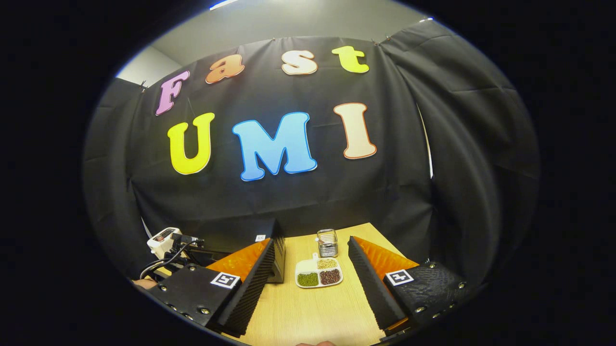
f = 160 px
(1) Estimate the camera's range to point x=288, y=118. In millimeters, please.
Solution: 594mm
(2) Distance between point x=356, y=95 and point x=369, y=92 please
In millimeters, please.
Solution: 83mm
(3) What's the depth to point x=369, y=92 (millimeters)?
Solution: 611mm
